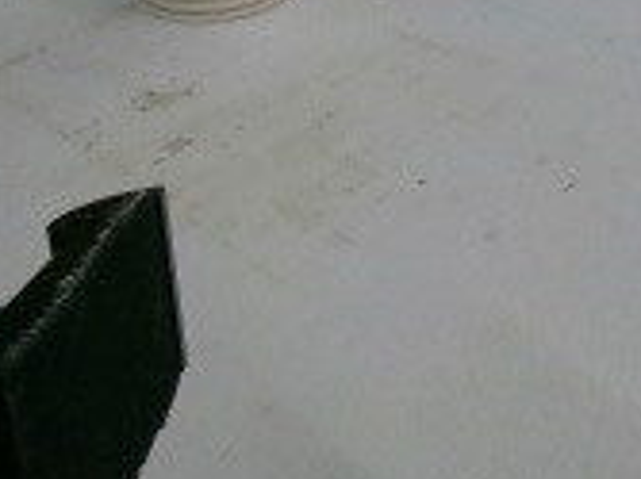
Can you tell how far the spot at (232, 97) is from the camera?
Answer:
301 mm
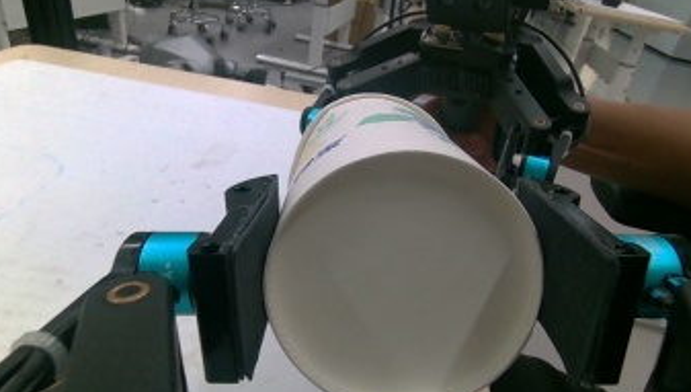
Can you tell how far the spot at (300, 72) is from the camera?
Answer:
2673 mm
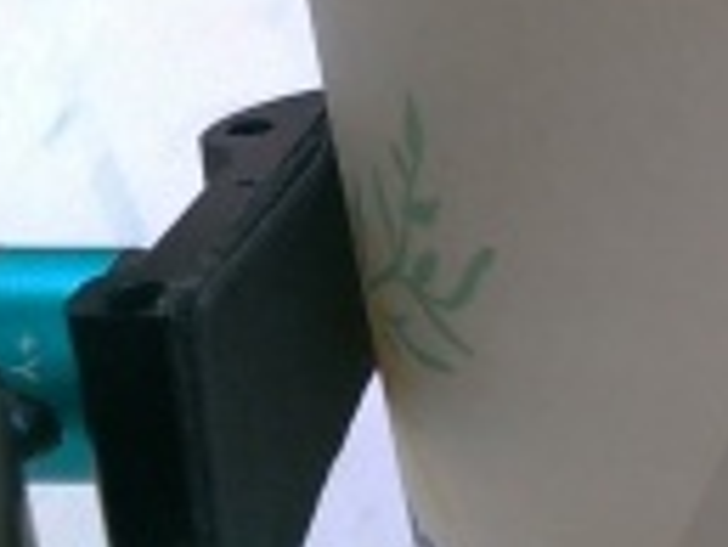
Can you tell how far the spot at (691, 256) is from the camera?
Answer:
65 mm
